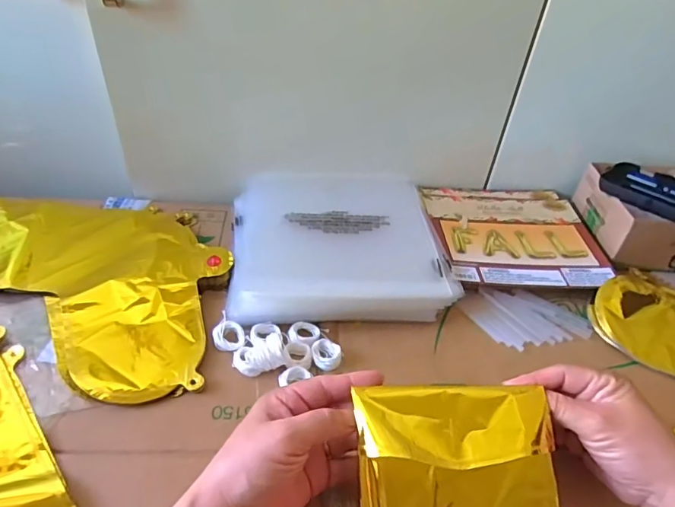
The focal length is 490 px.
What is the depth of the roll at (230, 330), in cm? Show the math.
Endpoints: (225, 311), (225, 351)
Physical span ≈ 3.6 cm
Span in the image = 351 − 311 = 40 px
Distance from the camera = focal length × physical span ÷ span in the image = 490 × 3.6 ÷ 40 = 44.1 cm
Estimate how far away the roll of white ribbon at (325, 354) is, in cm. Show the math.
Endpoints: (326, 338), (326, 371)
Physical span ≈ 3.0 cm
Span in the image = 371 − 338 = 33 px
Distance from the camera = focal length × physical span ÷ span in the image = 490 × 3.0 ÷ 33 = 44.5 cm
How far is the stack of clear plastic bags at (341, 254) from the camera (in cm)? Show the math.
Endpoints: (226, 295), (463, 289)
Physical span ≈ 26.7 cm
Span in the image = √((463 − 226)² + (295 − 289)²) = 237 px
Distance from the camera = focal length × physical span ÷ span in the image = 490 × 26.7 ÷ 237 = 55.2 cm
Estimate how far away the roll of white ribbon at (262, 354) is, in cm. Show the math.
Endpoints: (233, 366), (283, 343)
Physical span ≈ 4.8 cm
Span in the image = √((283 − 233)² + (366 − 343)²) = 55 px
Distance from the camera = focal length × physical span ÷ span in the image = 490 × 4.8 ÷ 55 = 42.8 cm
